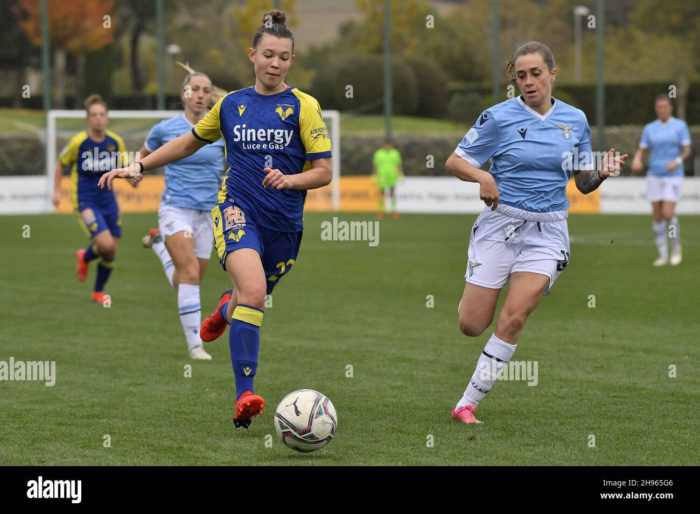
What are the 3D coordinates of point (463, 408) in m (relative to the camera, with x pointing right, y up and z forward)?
(0.65, -0.87, 5.94)

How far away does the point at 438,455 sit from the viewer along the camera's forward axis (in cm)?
510

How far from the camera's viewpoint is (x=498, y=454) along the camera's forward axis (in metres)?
5.14

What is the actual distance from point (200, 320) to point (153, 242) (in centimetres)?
129

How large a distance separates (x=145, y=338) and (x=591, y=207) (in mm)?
21360

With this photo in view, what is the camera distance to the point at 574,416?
6.05 metres

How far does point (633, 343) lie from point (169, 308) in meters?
4.96

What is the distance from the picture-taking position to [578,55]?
196ft

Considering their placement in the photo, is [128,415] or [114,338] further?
[114,338]

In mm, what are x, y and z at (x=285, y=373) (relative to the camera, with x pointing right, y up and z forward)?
(-470, -849, 7500)

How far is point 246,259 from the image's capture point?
558 cm

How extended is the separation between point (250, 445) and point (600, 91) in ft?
96.1

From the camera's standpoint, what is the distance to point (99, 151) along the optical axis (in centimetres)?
1138

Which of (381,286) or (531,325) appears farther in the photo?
(381,286)

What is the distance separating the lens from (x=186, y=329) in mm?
8266

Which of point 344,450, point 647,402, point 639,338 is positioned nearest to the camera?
point 344,450

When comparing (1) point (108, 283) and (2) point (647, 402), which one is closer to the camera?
(2) point (647, 402)

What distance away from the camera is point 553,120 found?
19.0 feet

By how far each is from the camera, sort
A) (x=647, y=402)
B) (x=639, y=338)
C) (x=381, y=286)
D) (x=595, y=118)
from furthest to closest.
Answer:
(x=595, y=118) > (x=381, y=286) > (x=639, y=338) > (x=647, y=402)

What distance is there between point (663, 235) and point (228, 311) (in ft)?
34.3

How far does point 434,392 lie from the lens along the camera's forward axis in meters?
6.83

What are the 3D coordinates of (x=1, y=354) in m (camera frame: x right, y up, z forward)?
(-2.79, -0.78, 8.29)
